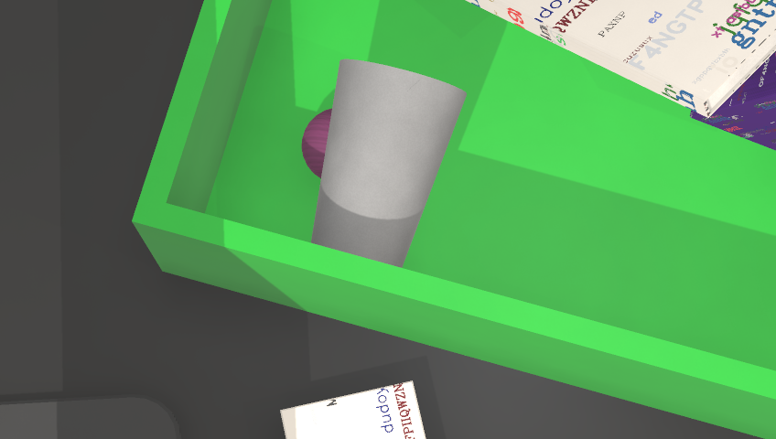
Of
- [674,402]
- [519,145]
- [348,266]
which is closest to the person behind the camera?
[348,266]

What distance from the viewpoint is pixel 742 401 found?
2.749 ft

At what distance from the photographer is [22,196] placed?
0.96 m

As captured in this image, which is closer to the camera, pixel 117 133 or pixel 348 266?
pixel 348 266

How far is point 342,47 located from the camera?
97.6 centimetres

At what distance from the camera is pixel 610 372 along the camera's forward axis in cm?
86.3

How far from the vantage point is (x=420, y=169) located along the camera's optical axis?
0.87 m

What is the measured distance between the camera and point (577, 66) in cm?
97.4

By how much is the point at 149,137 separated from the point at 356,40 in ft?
0.44

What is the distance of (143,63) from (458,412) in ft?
0.90

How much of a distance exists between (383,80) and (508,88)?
13.1cm

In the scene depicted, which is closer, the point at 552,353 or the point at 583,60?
the point at 552,353

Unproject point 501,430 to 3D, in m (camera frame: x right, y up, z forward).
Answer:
(0.063, -0.117, 0.926)

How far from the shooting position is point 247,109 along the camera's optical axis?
0.97 meters

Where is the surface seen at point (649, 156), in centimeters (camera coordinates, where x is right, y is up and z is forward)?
(15.1, 3.6, 96.1)

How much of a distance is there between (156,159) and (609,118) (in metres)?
0.28

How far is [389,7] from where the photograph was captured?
98.2cm
